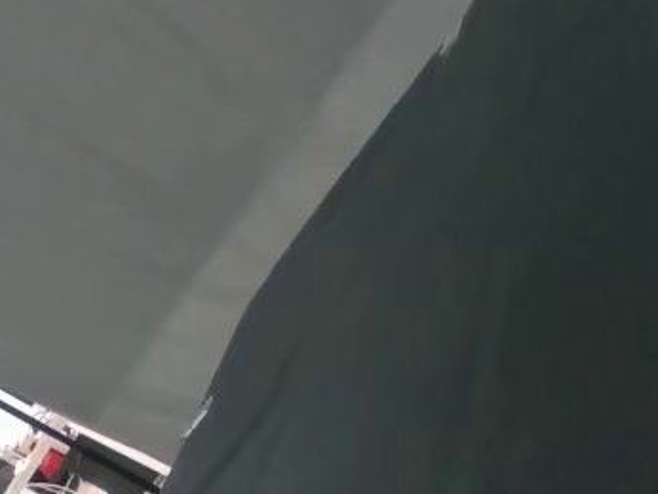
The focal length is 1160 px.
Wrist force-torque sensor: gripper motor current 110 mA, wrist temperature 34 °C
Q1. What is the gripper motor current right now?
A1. The gripper motor current is 110 mA.

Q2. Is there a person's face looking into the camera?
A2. No, there is no face in view.

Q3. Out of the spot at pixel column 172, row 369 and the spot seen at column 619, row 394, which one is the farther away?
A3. The spot at pixel column 172, row 369

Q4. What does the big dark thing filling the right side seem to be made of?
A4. Possibly fabric, though it's hard to tell.

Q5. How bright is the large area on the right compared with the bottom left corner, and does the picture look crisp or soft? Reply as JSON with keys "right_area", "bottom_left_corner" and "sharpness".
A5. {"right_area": "dark", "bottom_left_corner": "bright", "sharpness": "soft"}

